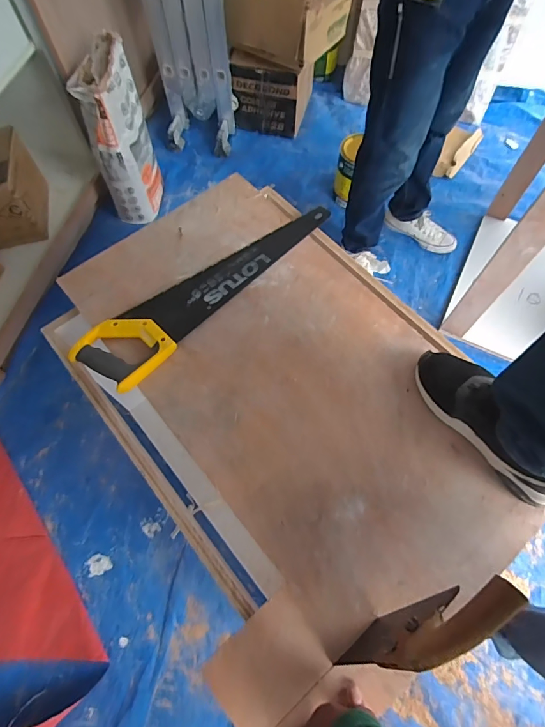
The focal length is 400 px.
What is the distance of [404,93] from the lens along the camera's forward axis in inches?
33.40

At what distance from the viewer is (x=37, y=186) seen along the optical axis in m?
1.36

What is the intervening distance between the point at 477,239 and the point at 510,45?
802 mm

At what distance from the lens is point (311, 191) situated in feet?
5.18

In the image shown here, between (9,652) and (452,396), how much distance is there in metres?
1.18

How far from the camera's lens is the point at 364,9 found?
62.41 inches

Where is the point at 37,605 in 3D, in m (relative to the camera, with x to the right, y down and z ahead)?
(-0.611, 0.629, 1.033)

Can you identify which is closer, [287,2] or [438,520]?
[438,520]

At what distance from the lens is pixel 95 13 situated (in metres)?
1.28

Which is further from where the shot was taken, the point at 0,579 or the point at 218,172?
the point at 218,172

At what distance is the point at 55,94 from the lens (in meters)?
1.42

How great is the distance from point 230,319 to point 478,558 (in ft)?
1.81

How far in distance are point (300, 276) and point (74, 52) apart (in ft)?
3.82

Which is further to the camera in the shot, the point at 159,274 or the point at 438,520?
the point at 159,274

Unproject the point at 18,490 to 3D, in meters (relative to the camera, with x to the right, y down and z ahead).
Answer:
(-0.735, 0.369, 1.152)

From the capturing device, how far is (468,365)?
0.66 m

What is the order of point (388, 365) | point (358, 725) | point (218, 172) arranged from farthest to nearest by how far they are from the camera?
point (218, 172) > point (388, 365) > point (358, 725)

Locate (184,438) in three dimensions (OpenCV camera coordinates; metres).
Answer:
(-0.146, 0.125, 0.660)

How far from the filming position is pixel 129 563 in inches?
42.22

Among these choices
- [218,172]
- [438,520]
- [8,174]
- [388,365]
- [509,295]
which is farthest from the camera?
[218,172]

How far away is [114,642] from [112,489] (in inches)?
14.86

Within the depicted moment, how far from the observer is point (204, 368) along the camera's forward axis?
0.70 meters

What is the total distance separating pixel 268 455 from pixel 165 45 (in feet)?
5.19
